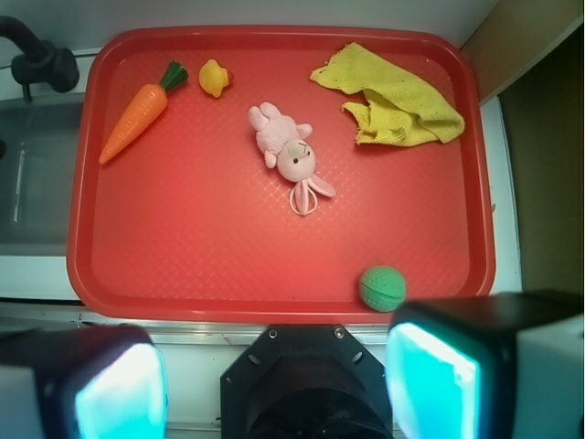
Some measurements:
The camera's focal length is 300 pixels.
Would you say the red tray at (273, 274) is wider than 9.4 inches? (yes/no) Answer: yes
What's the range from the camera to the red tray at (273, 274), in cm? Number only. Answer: 29.2
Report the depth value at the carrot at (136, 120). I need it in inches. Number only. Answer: 11.5
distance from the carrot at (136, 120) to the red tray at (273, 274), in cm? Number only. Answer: 20.3
